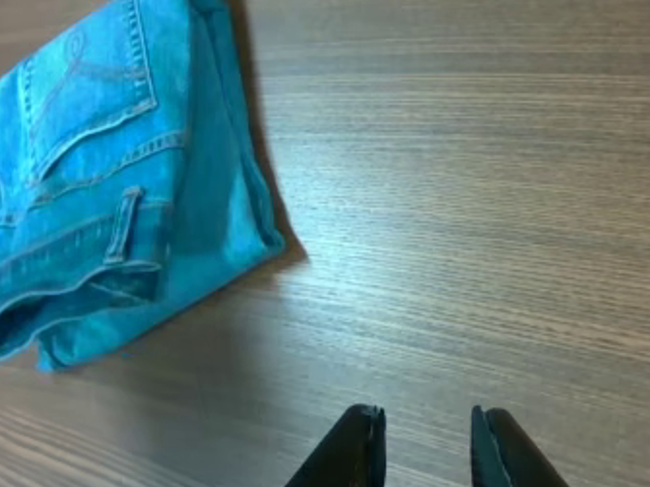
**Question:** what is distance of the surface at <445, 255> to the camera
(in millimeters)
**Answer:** 360 millimeters

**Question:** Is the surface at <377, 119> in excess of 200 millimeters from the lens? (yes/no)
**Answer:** yes

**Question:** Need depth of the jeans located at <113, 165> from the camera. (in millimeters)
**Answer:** 433 millimeters

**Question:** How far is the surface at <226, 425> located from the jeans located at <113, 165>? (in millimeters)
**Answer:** 182 millimeters

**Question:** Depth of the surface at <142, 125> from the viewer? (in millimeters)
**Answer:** 429 millimeters

